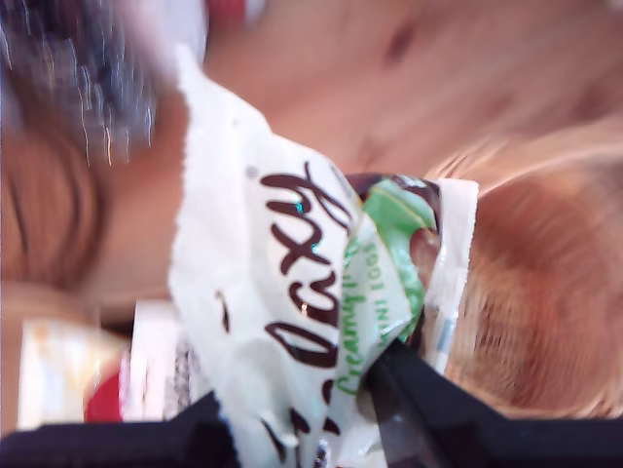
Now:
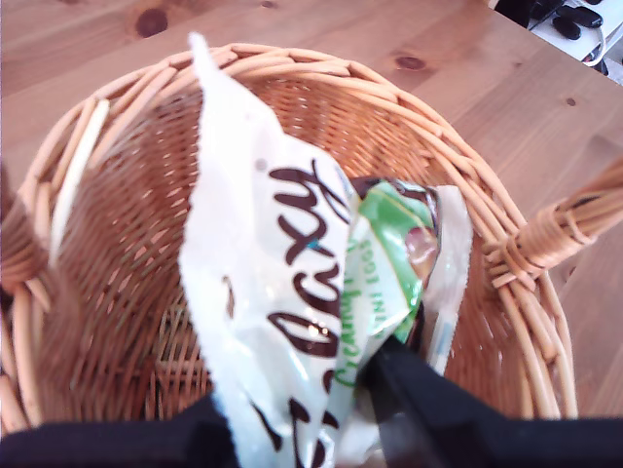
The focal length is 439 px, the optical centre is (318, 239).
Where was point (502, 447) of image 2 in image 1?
on the gripper
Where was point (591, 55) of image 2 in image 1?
out of view
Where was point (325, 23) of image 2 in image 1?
[504, 81]
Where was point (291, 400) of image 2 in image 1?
moved
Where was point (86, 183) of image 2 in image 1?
hidden
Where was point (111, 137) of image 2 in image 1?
hidden
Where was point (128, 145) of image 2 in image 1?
hidden
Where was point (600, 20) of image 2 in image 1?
out of view
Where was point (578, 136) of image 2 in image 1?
out of view
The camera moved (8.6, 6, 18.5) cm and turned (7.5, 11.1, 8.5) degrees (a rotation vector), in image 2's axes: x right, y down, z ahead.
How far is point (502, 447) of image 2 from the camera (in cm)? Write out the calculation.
Match in image 1: it moves with the camera, so can't triangulate
Depth by eye ≈ 5.3 cm
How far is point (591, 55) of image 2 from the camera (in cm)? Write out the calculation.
Match in image 1: out of view, so can't triangulate
Depth by eye ≈ 108.5 cm
